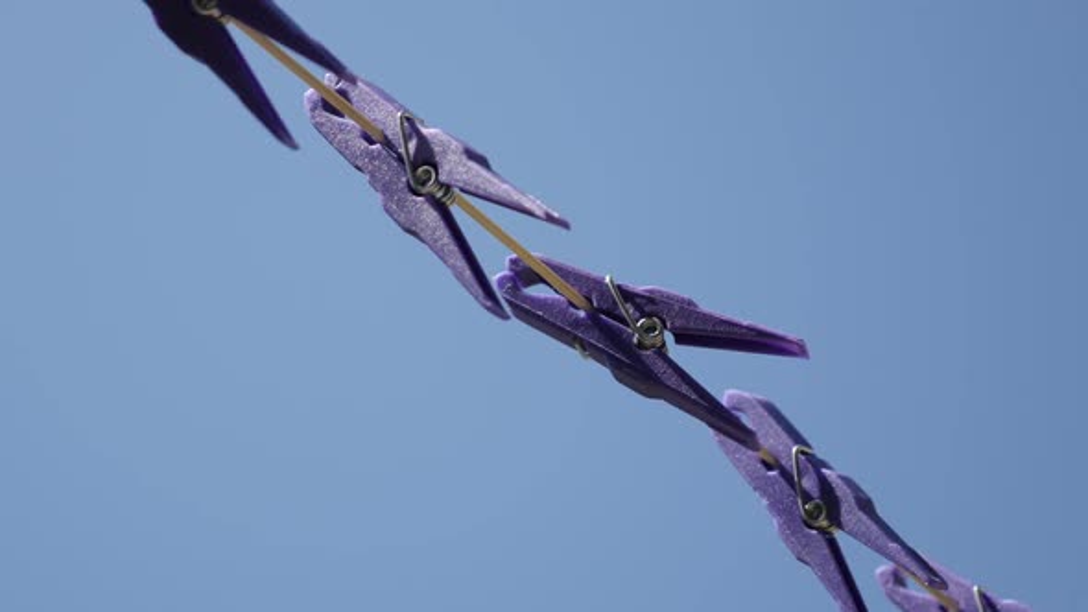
how big is the clothespin seen at 642,334 lengthwise
No need to be exact. Answer in a sentence. Answer: The estimate for the length of the clothespin seen at 642,334 is 3 in.
